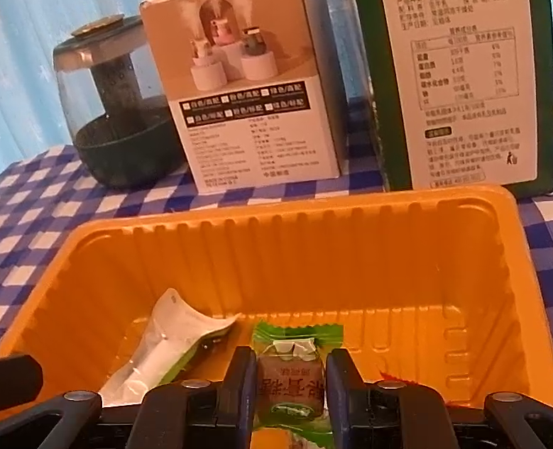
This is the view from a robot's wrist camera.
What depth would a depth sensor at the camera report for pixel column 386, row 162?
Answer:
357 millimetres.
Please tell me the depth of pixel column 490, row 356 as seen from the camera.
Answer:
233 millimetres.
Looking at this photo, what's the depth of pixel column 417, row 188?
Answer:
364 millimetres.
Pixel column 281, row 398 is how far from the camera?
Answer:
129 millimetres.
How far is pixel column 509, row 409 from where the picture was taken?
Answer:
81 millimetres.
